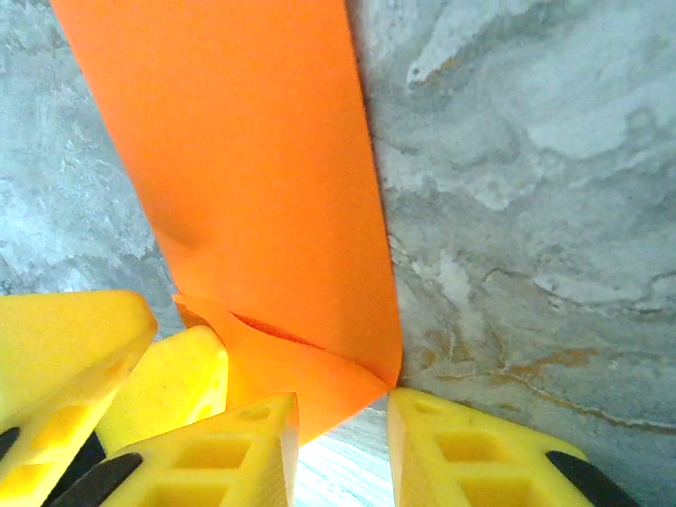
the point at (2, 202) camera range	36.7 cm
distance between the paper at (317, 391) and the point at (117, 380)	4.9 cm
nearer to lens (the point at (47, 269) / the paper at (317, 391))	the paper at (317, 391)
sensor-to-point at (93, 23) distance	11.8 cm
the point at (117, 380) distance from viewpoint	9.7 cm
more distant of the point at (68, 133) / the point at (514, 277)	the point at (68, 133)
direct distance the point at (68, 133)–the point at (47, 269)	22.5 cm
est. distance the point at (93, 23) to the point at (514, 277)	13.2 cm
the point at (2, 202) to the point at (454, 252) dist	44.1 cm
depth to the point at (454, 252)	6.8 cm
